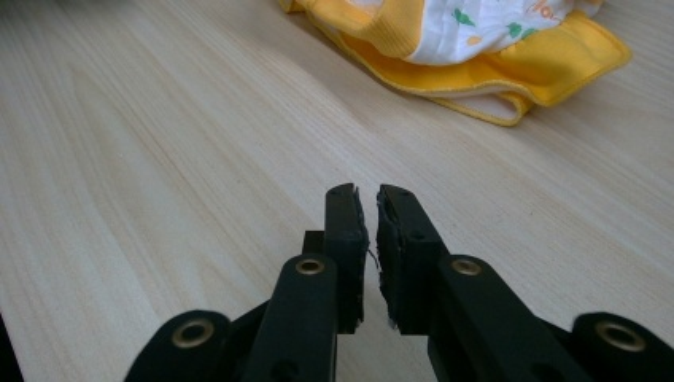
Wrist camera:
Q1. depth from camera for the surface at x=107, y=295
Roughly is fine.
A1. I'd say 0.13 m.

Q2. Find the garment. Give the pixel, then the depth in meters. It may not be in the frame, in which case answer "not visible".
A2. x=477, y=48, 0.16 m

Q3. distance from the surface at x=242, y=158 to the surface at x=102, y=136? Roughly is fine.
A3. Estimated: 0.07 m.

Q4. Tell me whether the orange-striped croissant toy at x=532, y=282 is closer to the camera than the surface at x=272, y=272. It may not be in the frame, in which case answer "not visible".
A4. not visible

